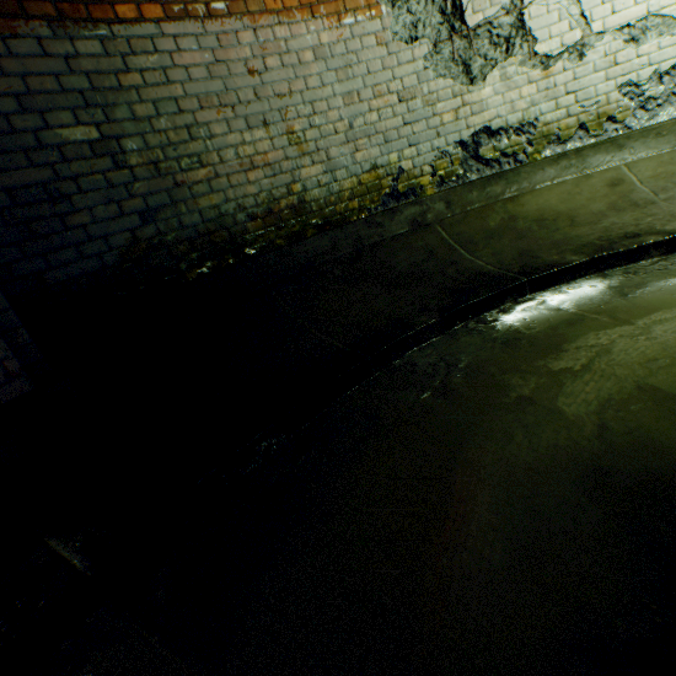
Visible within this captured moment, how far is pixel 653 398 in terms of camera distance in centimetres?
133

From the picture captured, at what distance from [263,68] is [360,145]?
0.96m

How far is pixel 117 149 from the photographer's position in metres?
2.68

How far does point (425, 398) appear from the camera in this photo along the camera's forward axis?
1.81m

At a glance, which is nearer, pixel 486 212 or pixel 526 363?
pixel 526 363

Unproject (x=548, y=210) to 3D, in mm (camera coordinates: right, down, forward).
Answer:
(1848, -1109, 3361)

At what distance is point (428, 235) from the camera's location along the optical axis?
11.6 ft

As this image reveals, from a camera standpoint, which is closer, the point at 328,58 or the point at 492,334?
the point at 492,334

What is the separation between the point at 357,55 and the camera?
3.34m

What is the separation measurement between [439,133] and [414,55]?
65 cm

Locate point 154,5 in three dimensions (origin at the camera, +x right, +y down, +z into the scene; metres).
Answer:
(-1.22, -2.22, 2.72)

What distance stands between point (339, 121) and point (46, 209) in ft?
7.59

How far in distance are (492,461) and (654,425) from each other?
20.6 inches

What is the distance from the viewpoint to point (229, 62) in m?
3.02

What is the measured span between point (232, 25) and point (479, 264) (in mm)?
2566

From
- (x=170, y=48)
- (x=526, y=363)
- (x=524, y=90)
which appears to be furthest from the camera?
(x=524, y=90)

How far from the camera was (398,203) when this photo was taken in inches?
148

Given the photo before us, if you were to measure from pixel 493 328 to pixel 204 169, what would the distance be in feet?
7.82

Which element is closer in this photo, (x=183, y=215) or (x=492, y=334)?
(x=492, y=334)

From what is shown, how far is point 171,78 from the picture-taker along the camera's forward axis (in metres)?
2.83

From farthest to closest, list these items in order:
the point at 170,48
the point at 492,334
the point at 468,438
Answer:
the point at 170,48, the point at 492,334, the point at 468,438

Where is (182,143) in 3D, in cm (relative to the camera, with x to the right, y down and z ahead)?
(-111, -140, 292)

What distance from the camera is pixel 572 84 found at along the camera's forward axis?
11.2 feet
